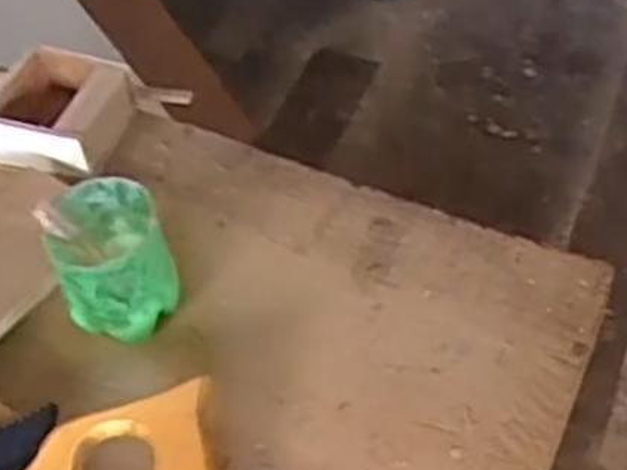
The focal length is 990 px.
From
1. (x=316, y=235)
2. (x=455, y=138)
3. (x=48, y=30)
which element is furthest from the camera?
(x=455, y=138)

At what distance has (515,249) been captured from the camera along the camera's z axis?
58.1cm

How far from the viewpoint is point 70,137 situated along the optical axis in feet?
2.033

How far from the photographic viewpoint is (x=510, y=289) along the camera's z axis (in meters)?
0.565

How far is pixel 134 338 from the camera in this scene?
0.552 metres

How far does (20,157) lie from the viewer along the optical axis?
64.5 centimetres

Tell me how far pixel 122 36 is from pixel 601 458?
43.65 inches

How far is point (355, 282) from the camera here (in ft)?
1.901

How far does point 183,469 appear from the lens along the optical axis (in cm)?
47.0

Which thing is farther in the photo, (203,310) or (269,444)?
(203,310)

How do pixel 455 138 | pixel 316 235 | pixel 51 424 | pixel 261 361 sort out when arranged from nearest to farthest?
pixel 51 424 → pixel 261 361 → pixel 316 235 → pixel 455 138

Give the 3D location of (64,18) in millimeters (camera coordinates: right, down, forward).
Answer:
(-325, -286, 1375)

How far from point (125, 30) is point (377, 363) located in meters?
1.414

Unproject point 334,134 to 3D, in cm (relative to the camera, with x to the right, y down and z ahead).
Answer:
(4.3, -20.1, 199.6)

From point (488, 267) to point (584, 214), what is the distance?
3.719 feet

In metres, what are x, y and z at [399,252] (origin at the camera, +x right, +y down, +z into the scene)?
(0.051, 0.011, 0.591)

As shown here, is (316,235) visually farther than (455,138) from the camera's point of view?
No

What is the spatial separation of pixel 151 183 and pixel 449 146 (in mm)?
1262

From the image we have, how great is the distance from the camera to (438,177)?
1.759 metres

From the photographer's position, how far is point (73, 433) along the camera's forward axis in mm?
479

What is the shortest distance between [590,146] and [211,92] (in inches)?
28.56

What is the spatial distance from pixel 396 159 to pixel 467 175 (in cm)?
13.5

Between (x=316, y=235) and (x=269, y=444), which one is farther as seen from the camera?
(x=316, y=235)
